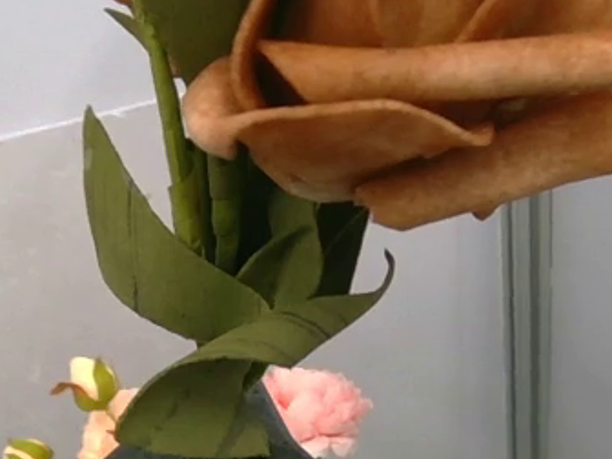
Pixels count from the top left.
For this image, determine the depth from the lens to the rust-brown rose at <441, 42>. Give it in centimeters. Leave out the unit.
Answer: 7.8
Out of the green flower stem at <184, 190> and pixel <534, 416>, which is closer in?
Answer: green flower stem at <184, 190>
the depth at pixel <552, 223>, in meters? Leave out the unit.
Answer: 0.684
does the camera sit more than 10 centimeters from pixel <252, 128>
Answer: No.
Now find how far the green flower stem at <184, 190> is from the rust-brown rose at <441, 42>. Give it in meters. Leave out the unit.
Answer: 0.037
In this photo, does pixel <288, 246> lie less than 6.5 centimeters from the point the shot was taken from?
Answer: No.
